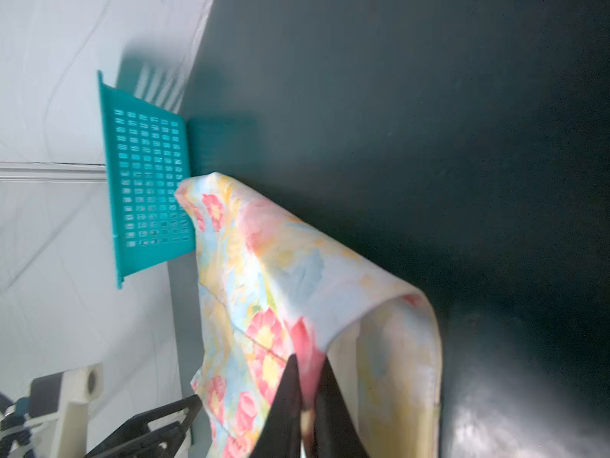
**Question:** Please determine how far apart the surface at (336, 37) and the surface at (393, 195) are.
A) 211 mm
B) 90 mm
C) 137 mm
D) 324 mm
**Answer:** B) 90 mm

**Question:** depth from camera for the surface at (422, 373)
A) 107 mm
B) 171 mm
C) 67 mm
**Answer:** A) 107 mm

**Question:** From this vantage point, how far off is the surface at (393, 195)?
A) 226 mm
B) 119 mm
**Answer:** B) 119 mm

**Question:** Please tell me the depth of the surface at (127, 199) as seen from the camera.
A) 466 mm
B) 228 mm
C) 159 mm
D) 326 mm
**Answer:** D) 326 mm

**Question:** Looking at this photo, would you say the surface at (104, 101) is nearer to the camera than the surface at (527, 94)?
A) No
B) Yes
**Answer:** A) No

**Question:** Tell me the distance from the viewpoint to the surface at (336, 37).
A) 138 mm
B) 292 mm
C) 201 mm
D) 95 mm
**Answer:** A) 138 mm

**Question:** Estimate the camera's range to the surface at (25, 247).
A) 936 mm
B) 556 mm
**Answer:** B) 556 mm

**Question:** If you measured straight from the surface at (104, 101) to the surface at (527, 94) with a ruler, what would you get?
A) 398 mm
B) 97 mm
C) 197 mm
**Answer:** A) 398 mm

